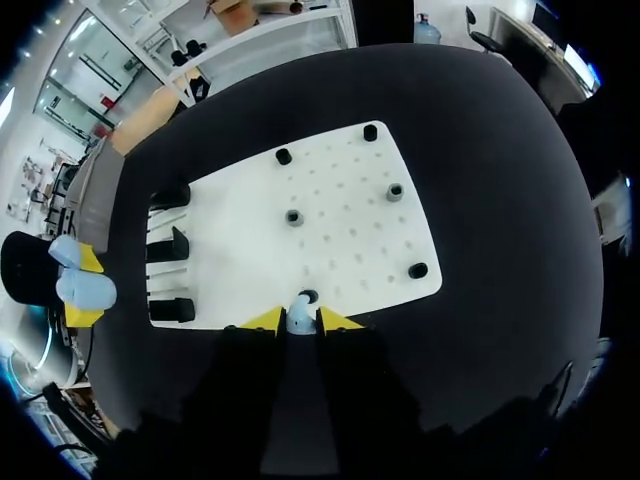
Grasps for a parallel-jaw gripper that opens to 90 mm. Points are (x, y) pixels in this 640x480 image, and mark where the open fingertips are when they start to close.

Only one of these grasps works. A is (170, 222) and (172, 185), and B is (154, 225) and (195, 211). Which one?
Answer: A

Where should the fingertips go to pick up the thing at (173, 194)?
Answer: [[172, 218], [176, 186]]

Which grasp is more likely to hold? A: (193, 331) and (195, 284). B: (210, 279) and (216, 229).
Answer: A

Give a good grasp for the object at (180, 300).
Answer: [[189, 289], [200, 329]]

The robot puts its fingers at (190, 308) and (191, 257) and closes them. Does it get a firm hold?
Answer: No

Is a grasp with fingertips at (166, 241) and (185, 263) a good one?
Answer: No

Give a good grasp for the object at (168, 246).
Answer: [[170, 269], [171, 237]]

